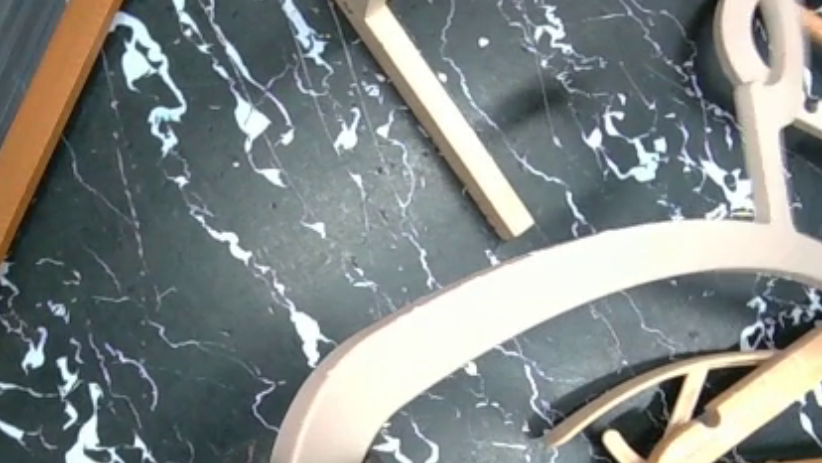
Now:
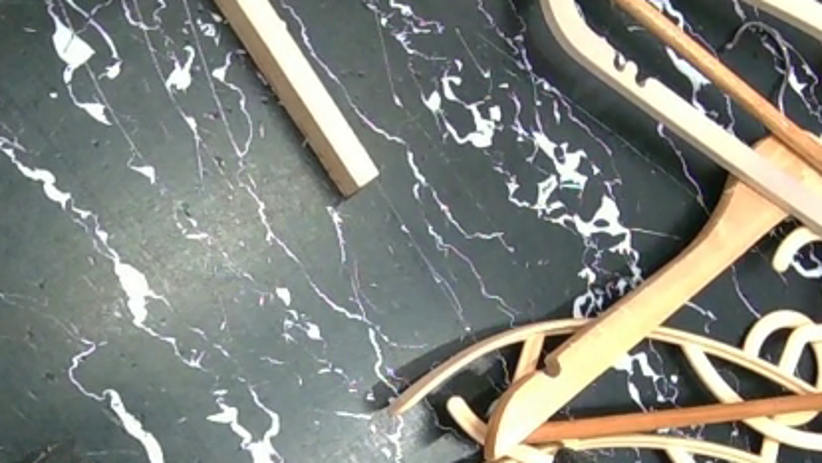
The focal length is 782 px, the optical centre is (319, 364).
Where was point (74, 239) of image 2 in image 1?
[256, 292]
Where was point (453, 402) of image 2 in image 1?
[609, 435]
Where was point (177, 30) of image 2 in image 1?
[344, 94]
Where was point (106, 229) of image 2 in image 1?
[283, 282]
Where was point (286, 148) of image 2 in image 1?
[447, 197]
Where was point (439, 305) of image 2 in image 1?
[596, 339]
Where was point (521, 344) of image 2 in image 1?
[681, 379]
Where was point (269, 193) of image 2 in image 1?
[430, 241]
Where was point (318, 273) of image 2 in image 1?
hidden
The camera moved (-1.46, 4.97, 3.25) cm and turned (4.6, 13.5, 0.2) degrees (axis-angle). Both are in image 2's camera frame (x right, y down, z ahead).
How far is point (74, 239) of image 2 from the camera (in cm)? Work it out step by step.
In image 1: (256, 292)
Lens distortion: small
With the camera's turn undone = (256, 292) rotated by (-4.6, -13.5, -0.2) degrees = (64, 354)
Parallax in y = 354 − 239 = 115 px
Pixels from centre = 354 − 364 = -10 px
Depth = (focal length × move down − pixels from centre × move ahead) / parallax = (782 × 4.97 − (-10) × 3.25) / 115 = (3886.54 − (-32.5)) / 115 = 3919.04 / 115 = 34.1 cm
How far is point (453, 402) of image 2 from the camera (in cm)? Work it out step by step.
In image 1: (609, 435)
Lens distortion: small
With the camera's turn undone = (609, 435) rotated by (-4.6, -13.5, -0.2) degrees = (415, 493)
Parallax in y = 493 − 402 = 91 px
Pixels from centre = 493 − 364 = 129 px
Depth = (focal length × move down − pixels from centre × move ahead) / parallax = (782 × 4.97 − 129 × 3.25) / 91 = (3886.54 − 419.25) / 91 = 3467.29 / 91 = 38.1 cm
